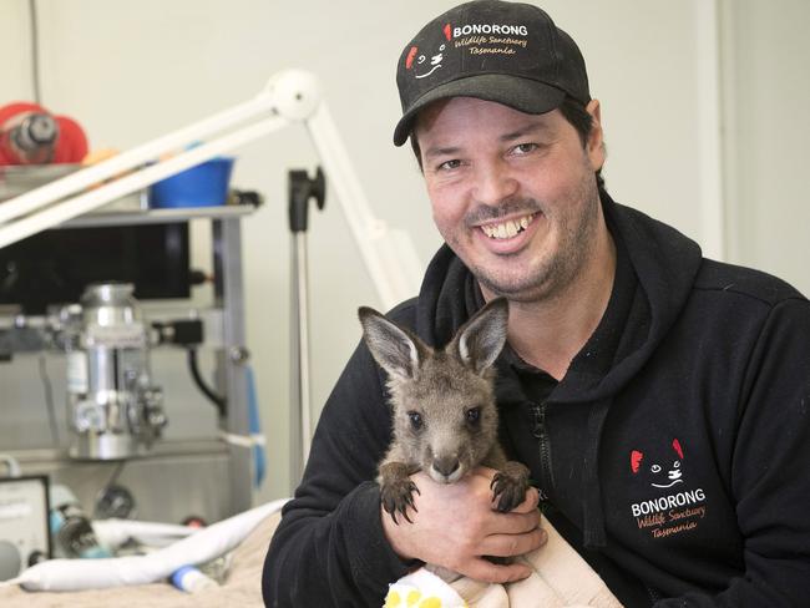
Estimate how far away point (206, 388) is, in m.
3.479
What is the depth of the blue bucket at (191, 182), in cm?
323.6
